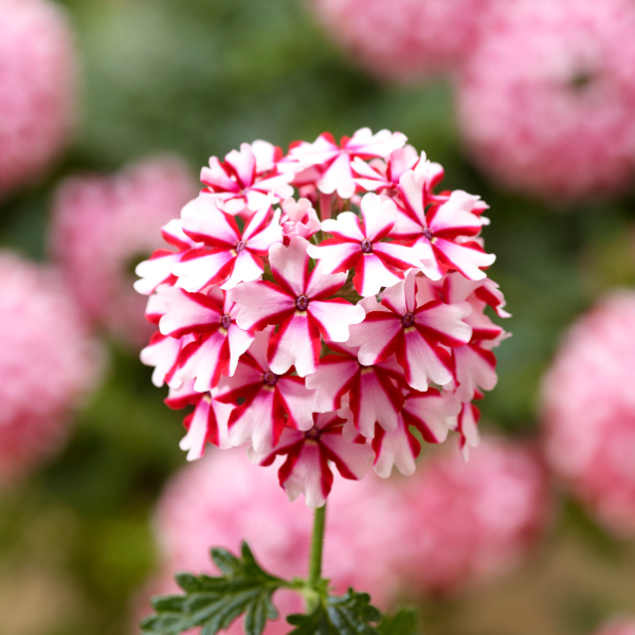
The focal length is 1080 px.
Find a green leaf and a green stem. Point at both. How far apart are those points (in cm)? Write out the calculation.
Green leaf: pixel (339, 616), depth ≈ 17.3 cm
Green stem: pixel (316, 554), depth ≈ 17.7 cm
Offset across the image ≈ 1.0 cm
Depth offset = 17.7 - 17.3 = 0.4 cm
Total distance = sqrt(offset across the image^2 + depth offset^2) = sqrt(1.0^2 + 0.4^2) = 1.1 cm
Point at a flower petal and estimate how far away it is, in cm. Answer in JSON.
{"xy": [203, 268], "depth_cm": 16.2}
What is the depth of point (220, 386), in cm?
16.3
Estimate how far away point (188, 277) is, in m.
0.16
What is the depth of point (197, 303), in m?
0.16
